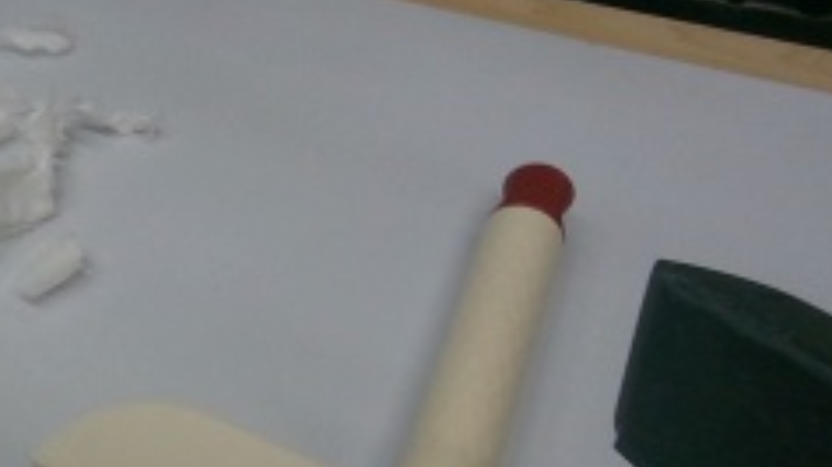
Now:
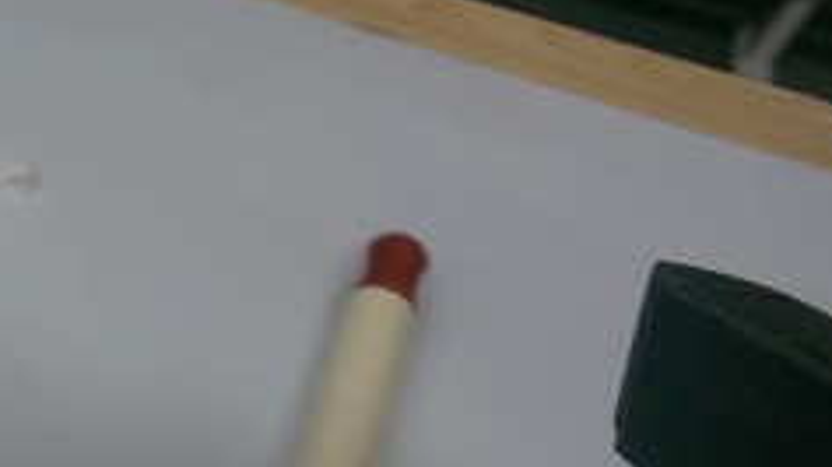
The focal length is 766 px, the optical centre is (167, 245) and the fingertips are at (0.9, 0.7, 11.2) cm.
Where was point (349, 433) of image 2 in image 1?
[498, 329]
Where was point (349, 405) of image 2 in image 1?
[496, 304]
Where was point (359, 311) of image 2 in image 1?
[503, 226]
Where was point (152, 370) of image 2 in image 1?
[280, 284]
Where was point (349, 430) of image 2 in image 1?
[498, 326]
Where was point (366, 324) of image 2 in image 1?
[511, 236]
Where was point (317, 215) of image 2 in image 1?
[449, 160]
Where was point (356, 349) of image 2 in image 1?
[501, 256]
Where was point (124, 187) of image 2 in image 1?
[247, 137]
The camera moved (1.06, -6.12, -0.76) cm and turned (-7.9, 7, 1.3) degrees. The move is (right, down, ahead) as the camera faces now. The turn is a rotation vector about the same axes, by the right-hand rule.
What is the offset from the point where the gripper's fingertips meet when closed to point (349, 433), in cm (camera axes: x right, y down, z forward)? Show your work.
In image 1: (498, 329)
Lens distortion: small
With the camera's turn undone = (498, 329) rotated by (7.9, -7, -1.3) degrees = (391, 215)
Disparity in y = 215 - 433 = -218 px
Pixels from centre = 215 - 245 = -30 px
Depth = (focal length * move down - pixels from centre * move ahead) / disparity = (766 * (-6.12) - (-30) * (-0.76)) / (-218) = (-4687.92 - 22.8) / (-218) = -4710.72 / (-218) = 21.6 cm
Right of the camera = (x - centre x) * depth / focal length = (349 - 167) * 21.6 / 766 = 5.1 cm
Down from the camera = (y - centre y) * depth / focal length = (433 - 245) * 21.6 / 766 = 5.3 cm
Offset = (right, down, depth) - fingertips = (5.1, 5.3, 21.6) - (0.9, 0.7, 11.2) = (4.2, 4.6, 10.4) cm
Would closing now pinch that exact spot? no
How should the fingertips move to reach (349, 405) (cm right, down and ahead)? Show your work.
In image 1: (496, 304)
Lens distortion: small
With the camera's turn undone = (496, 304) rotated by (7.9, -7, -1.3) degrees = (390, 192)
Disparity in y = 192 - 405 = -213 px
Pixels from centre = 192 - 245 = -53 px
Depth = (focal length * move down - pixels from centre * move ahead) / disparity = (766 * (-6.12) - (-53) * (-0.76)) / (-213) = (-4687.92 - 40.28) / (-213) = -4728.2 / (-213) = 22.2 cm
Right of the camera = (x - centre x) * depth / focal length = (349 - 167) * 22.2 / 766 = 5.3 cm
Down from the camera = (y - centre y) * depth / focal length = (405 - 245) * 22.2 / 766 = 4.6 cm
Offset = (right, down, depth) - fingertips = (5.3, 4.6, 22.2) - (0.9, 0.7, 11.2) = (4.4, 3.9, 11.0) cm
Would closing now pinch that exact spot? no
